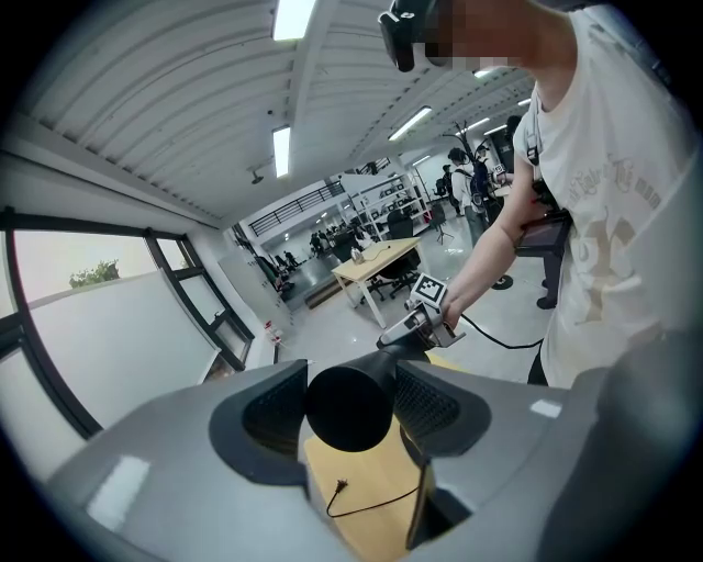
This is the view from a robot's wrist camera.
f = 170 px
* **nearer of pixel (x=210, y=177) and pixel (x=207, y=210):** pixel (x=210, y=177)
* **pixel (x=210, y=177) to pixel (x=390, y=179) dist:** 411 cm
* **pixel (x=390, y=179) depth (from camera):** 410 cm
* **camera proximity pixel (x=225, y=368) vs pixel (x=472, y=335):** pixel (x=472, y=335)
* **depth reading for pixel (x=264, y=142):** 174 cm
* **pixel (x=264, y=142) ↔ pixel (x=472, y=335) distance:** 346 cm
